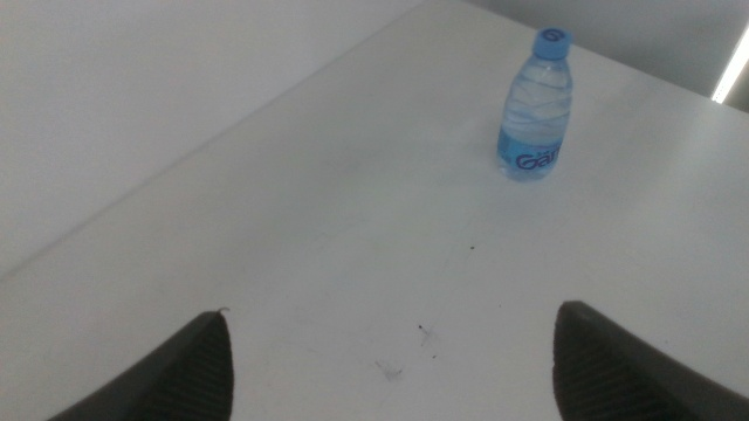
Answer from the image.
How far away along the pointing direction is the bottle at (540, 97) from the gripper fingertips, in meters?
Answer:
0.395 m
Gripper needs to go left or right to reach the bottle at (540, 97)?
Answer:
right
